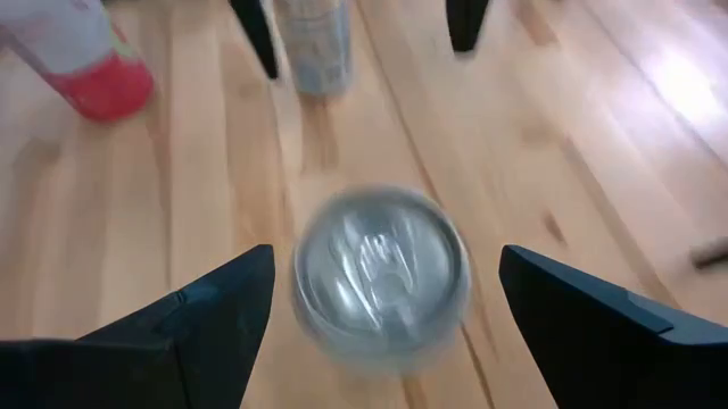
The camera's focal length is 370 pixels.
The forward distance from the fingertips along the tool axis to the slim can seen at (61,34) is 17.2 centimeters.
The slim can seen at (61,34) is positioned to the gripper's left.
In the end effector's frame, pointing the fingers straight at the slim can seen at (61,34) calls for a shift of 21.1 centimeters to the left and 7.5 centimeters up.
